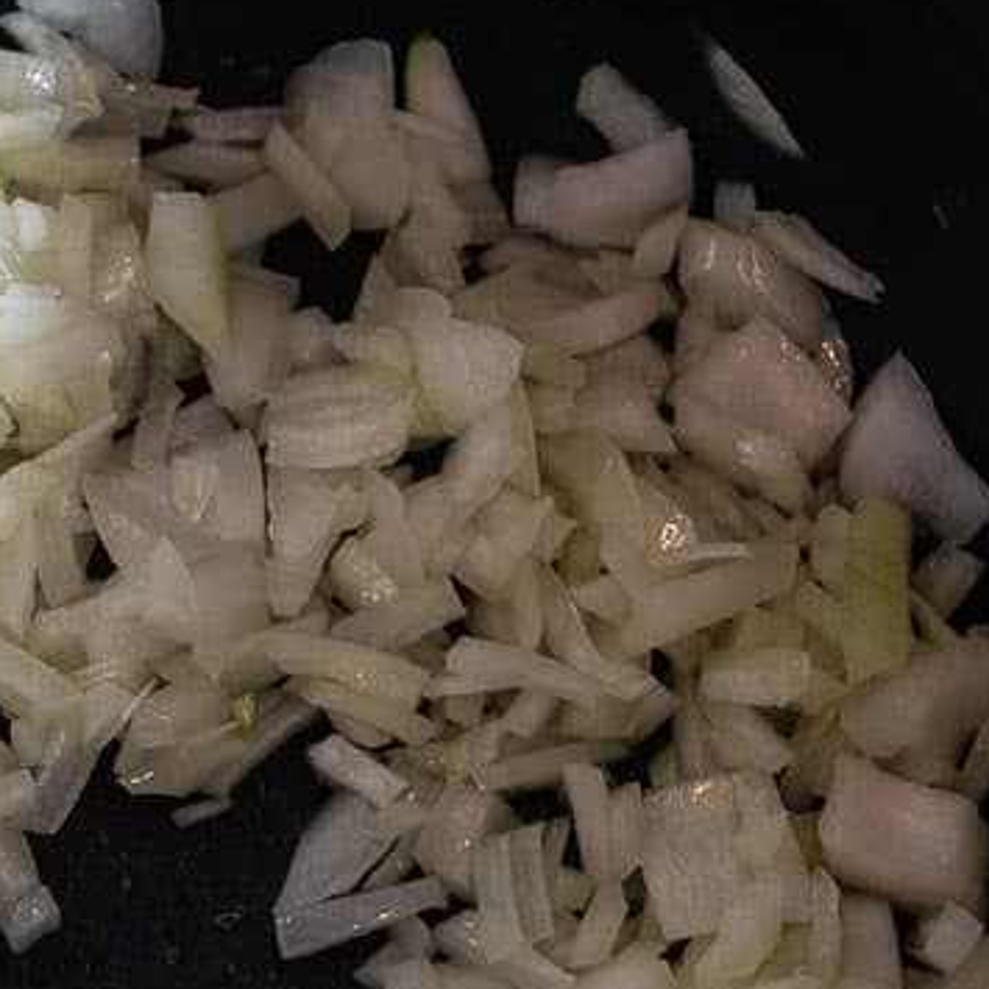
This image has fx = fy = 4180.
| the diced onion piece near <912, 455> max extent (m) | 0.018 |
